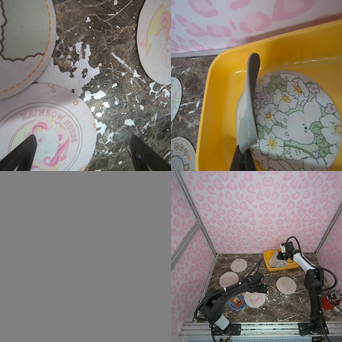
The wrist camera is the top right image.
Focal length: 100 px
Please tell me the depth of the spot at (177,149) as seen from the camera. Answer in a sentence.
The spot at (177,149) is at a depth of 10.1in.
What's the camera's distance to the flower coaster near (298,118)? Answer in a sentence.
From the lens, the flower coaster near (298,118) is about 7.3in away.
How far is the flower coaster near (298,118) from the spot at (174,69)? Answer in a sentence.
The vector from the flower coaster near (298,118) to the spot at (174,69) has a length of 18.6in.
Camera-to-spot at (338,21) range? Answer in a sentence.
Judging by eye, the spot at (338,21) is 6.0in from the camera.
